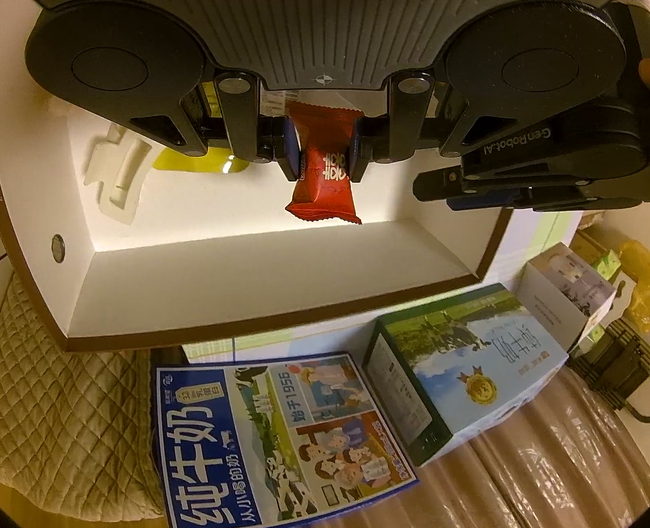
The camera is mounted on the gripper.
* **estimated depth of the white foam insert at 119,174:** 18.1 centimeters
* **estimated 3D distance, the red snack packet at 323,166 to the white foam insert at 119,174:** 16.1 centimeters
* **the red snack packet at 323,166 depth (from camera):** 13.0 centimeters
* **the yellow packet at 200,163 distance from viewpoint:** 19.6 centimeters
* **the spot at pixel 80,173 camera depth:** 18.2 centimeters
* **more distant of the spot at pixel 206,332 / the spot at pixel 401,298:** The spot at pixel 401,298
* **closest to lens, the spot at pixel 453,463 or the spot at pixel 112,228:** The spot at pixel 112,228
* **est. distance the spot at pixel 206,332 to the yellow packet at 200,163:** 11.6 centimeters
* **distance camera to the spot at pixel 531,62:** 3.9 centimeters
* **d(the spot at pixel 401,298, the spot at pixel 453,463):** 126.0 centimeters
